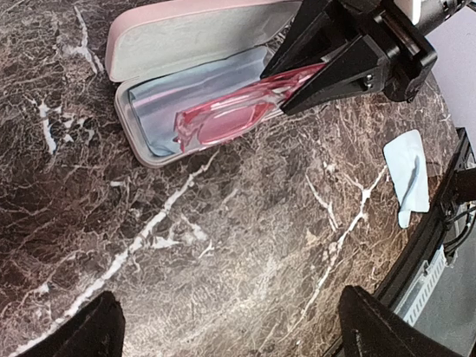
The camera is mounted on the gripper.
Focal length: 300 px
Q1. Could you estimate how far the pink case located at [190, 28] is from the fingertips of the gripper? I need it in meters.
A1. Roughly 0.167 m.

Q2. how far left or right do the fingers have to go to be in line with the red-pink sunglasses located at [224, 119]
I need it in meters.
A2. 0.004 m left.

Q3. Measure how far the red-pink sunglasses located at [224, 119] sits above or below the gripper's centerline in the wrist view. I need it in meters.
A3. 0.028 m up.

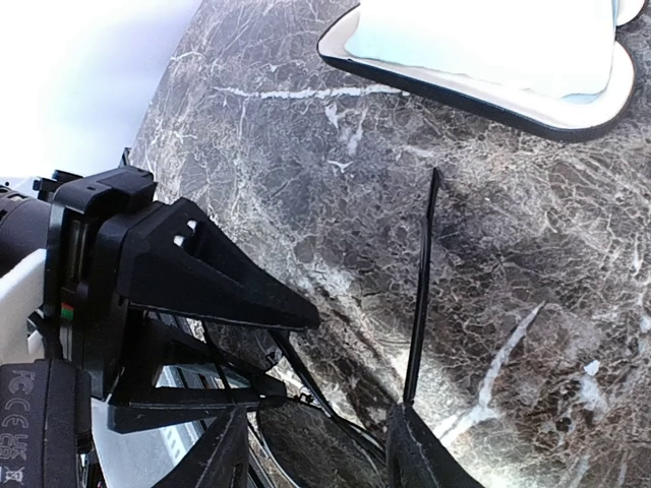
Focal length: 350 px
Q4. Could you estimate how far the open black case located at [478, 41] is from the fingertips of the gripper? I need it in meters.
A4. Roughly 0.162 m.

